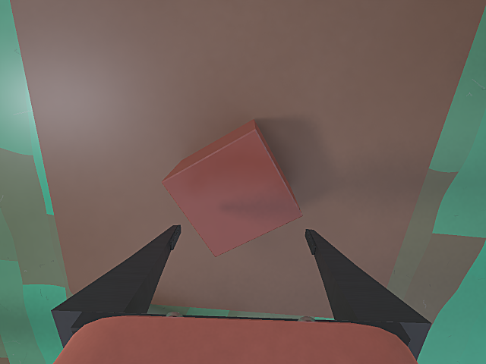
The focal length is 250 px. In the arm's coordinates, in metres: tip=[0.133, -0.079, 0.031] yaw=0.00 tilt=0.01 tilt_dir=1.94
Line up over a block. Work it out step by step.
Block: pixel (233, 189)
Going straight down, the gripper lands at: (243, 209)
Offset right in the picture ≈ -0.007 m
Offset up in the picture ≈ 0.012 m
Picture right, in the arm's axes = (cos(yaw), sin(yaw)) = (cos(0.00), sin(0.00)) = (1.000, 0.000)
Picture up, in the arm's axes = (-sin(yaw), cos(yaw)) = (0.000, 1.000)
Move = offset right × picture right + offset up × picture up = -0.007 × (1.000, 0.000) + 0.012 × (0.000, 1.000) = (-0.007, 0.012) m
New position = tip + move = (0.133, -0.079) + (-0.007, 0.012) = (0.126, -0.067) m
Length of the move = √((-0.007)² + 0.012²) = 0.014 m
Lined up to begin with (within 0.02 m)? 0.014 < 0.02, so yes
